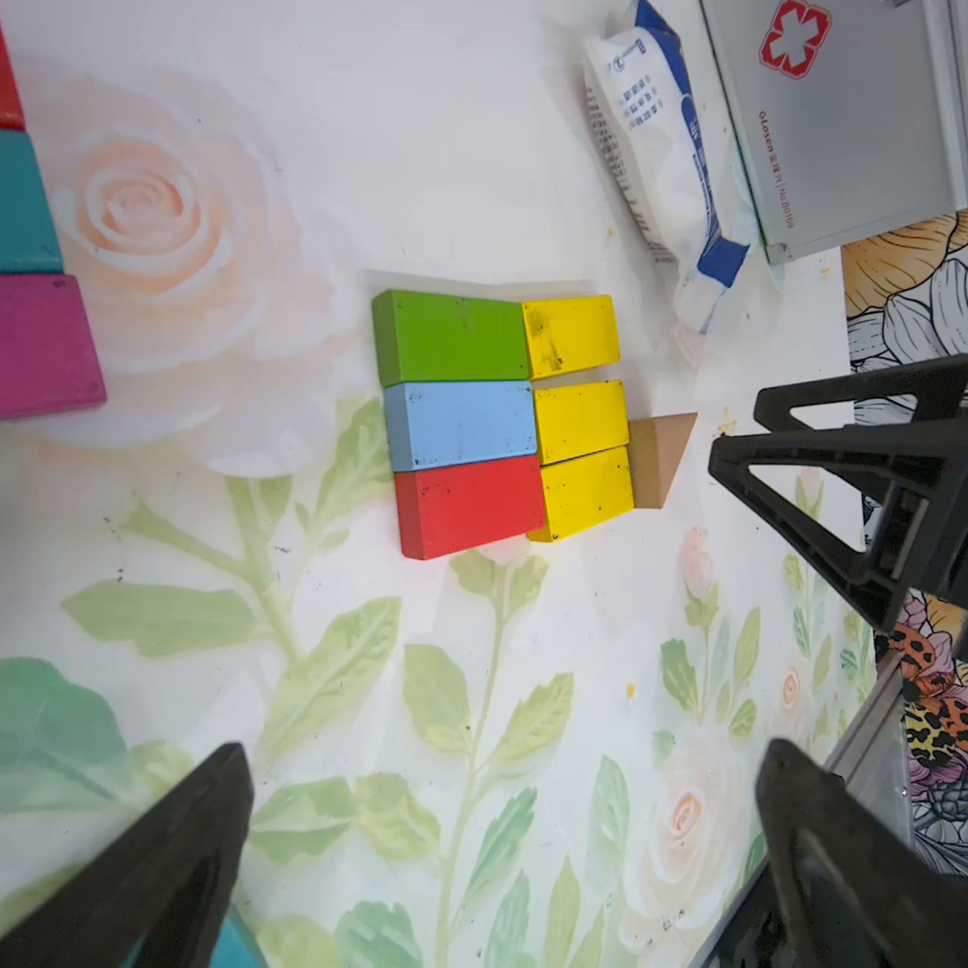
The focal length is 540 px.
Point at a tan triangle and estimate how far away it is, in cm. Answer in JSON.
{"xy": [660, 435], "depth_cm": 26.0}
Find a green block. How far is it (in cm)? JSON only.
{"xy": [444, 337], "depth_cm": 20.0}
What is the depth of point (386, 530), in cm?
19.7
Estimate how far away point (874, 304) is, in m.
0.56
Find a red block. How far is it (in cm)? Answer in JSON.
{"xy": [466, 506], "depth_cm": 20.3}
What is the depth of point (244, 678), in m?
0.17
